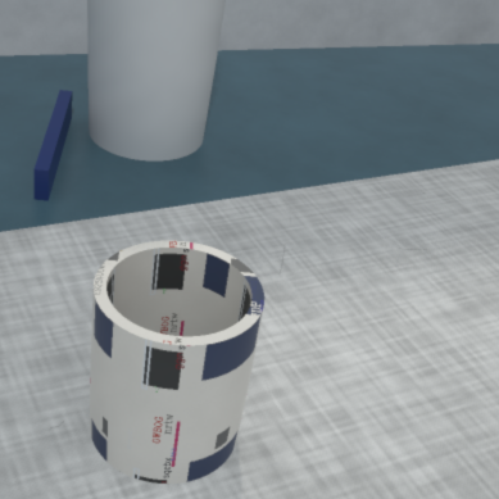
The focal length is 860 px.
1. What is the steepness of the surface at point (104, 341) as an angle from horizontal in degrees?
90
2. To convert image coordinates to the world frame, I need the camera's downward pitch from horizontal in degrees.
34
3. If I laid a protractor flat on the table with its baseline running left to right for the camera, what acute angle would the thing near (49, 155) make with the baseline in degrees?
87
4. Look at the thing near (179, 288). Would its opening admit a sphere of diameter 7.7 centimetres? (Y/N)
N
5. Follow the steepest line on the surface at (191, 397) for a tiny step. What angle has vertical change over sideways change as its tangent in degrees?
90
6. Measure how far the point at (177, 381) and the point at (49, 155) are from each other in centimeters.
23.0
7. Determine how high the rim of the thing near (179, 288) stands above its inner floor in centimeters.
6.8
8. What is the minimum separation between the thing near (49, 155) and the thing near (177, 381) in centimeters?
15.1
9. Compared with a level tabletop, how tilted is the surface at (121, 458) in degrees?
88
